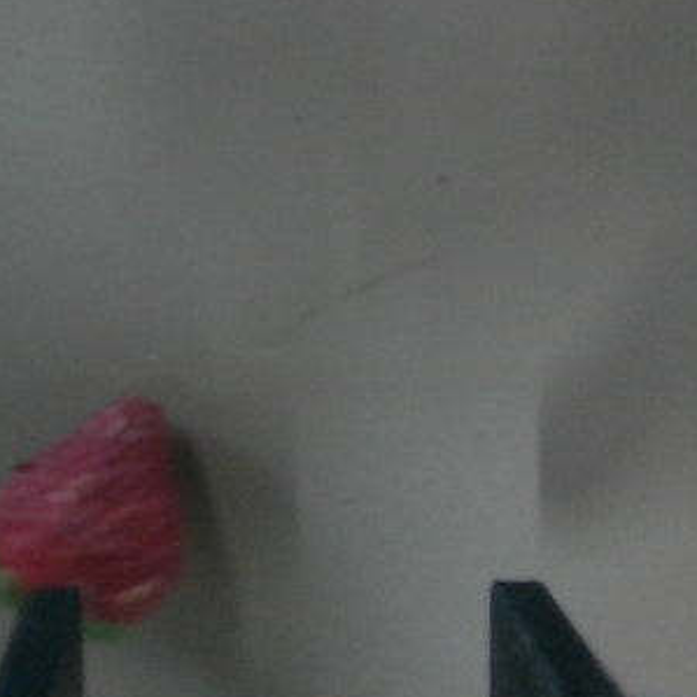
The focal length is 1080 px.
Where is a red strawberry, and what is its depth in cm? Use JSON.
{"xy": [87, 516], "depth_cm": 17.4}
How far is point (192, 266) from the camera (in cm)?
17.7
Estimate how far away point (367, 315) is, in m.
0.17
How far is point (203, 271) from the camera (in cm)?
17.7
